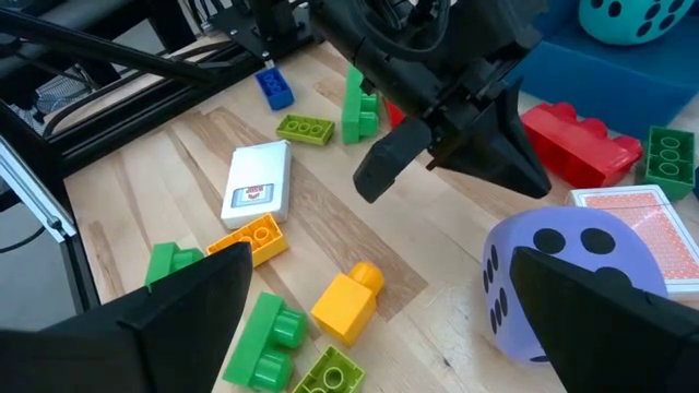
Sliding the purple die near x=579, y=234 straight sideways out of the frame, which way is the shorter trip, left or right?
Right
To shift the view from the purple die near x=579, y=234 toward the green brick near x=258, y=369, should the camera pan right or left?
Left
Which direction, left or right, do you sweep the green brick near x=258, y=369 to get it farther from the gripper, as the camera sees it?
Left
